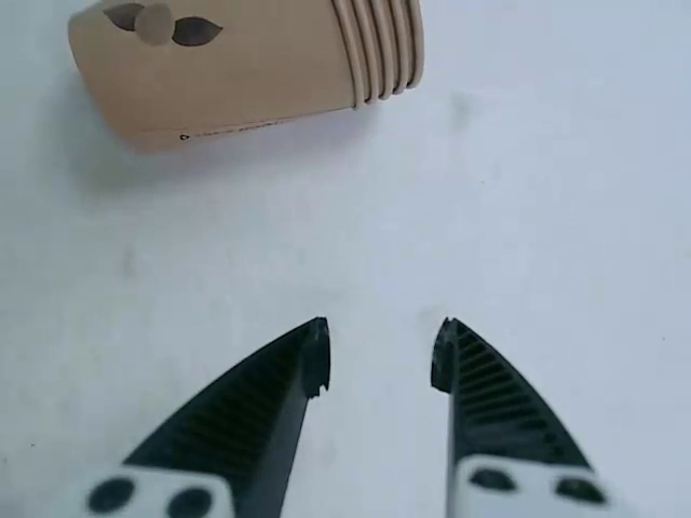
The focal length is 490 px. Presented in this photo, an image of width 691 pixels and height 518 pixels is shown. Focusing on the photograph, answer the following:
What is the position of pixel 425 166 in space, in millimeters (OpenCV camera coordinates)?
(40, -40, 225)

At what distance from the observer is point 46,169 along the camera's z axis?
8.08 inches

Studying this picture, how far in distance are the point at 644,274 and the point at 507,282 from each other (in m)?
0.069

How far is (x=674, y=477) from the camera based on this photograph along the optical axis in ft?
0.815

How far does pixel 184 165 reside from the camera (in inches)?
8.35

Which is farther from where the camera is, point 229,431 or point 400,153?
point 400,153

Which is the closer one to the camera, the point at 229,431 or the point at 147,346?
the point at 229,431

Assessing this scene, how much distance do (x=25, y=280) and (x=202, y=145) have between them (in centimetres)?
9.3

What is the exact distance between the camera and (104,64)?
0.150 m

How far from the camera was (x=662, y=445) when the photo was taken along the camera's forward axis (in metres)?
0.246

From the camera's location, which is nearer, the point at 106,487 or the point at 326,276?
the point at 106,487

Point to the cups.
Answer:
[247, 66]

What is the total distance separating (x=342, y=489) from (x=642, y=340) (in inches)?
6.39

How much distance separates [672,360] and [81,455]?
28.1cm

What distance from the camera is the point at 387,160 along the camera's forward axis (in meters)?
0.223

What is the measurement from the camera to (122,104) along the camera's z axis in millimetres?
158

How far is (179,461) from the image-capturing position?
8.3 centimetres

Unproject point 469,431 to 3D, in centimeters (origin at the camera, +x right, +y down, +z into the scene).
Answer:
(2.4, 3.3, 8.9)
